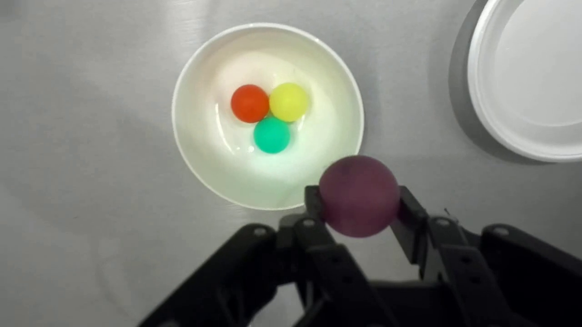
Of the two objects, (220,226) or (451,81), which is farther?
(220,226)

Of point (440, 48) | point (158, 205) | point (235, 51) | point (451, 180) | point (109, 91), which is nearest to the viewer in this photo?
point (235, 51)

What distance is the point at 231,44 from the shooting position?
301 mm

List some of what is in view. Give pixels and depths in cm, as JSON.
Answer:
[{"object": "flat white plate", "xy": [536, 67], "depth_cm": 34.9}, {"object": "purple ball", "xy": [358, 196], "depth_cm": 15.4}, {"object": "white bowl", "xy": [328, 122], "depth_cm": 35.7}]

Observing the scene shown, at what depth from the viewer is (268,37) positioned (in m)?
0.301

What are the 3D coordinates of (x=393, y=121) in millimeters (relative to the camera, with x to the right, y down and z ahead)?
(114, -48, 378)

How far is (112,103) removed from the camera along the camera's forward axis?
1.252 ft

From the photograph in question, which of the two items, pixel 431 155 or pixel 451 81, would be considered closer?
pixel 451 81

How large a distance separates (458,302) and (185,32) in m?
0.356

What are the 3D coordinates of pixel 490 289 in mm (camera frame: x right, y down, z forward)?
(50, 32, 85)

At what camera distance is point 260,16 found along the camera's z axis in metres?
0.343

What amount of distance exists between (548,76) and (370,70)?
186 mm

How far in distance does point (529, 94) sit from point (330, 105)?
21.5 cm

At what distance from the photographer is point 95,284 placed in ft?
1.580

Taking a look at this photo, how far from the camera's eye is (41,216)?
1.444 feet

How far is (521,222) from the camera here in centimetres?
42.1

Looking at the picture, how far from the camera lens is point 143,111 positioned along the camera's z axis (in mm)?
384

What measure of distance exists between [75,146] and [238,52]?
239mm
